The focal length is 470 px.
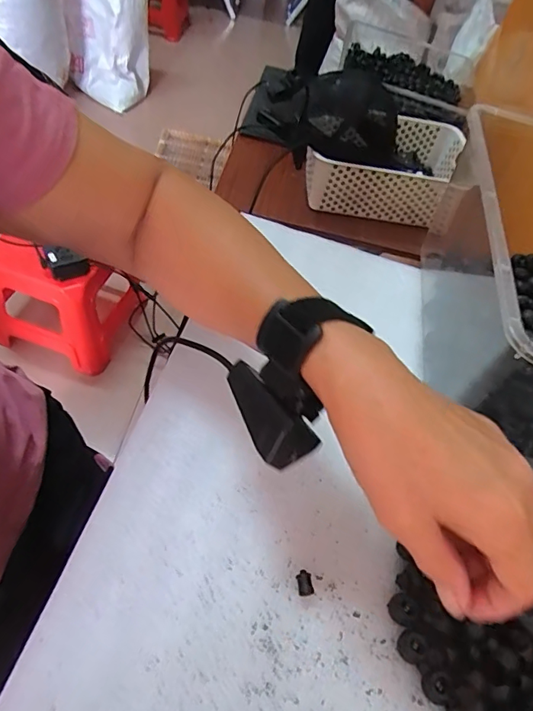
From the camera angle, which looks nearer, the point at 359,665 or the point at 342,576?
the point at 359,665

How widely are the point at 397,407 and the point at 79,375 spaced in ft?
3.882

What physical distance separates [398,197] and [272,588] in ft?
2.497

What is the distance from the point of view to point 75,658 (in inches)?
10.24

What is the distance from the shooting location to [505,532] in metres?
0.197

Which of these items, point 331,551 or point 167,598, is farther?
point 331,551

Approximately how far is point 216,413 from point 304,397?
0.115m

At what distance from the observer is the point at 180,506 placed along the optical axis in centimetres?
31.9

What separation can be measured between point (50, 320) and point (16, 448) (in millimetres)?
800

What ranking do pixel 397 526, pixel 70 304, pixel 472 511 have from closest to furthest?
pixel 472 511 → pixel 397 526 → pixel 70 304

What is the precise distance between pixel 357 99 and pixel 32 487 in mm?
907

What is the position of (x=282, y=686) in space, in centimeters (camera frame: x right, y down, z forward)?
(0.9, 18.8, 26.9)

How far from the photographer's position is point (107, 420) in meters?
1.247

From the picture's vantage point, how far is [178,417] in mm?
356

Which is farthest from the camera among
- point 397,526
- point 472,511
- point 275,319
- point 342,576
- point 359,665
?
point 342,576

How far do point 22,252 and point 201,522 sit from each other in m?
0.944

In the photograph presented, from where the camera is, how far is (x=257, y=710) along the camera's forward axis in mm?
260

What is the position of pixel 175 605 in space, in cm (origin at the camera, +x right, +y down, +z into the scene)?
(-5.4, 14.9, 28.4)

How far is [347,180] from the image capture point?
0.836m

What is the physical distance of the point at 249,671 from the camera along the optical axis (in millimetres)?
270

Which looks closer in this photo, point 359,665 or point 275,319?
point 275,319

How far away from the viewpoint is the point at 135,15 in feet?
6.244

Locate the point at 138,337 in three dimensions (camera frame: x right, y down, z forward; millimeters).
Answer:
(-353, -50, 1313)
